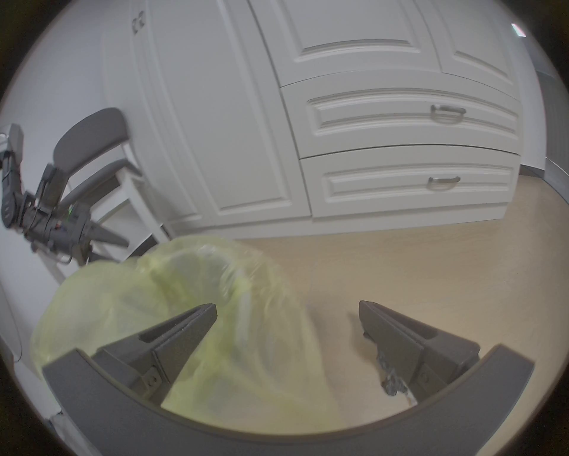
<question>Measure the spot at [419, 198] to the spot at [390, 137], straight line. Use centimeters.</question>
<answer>19.4 cm</answer>
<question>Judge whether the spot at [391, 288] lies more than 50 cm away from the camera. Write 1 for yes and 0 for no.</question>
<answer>0</answer>
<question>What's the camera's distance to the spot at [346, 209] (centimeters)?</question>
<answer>42.9 cm</answer>
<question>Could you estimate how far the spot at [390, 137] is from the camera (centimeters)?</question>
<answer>28.1 cm</answer>
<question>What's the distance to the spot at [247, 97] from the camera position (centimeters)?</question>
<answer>30.3 cm</answer>
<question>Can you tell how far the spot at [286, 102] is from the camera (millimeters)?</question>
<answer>295 mm</answer>
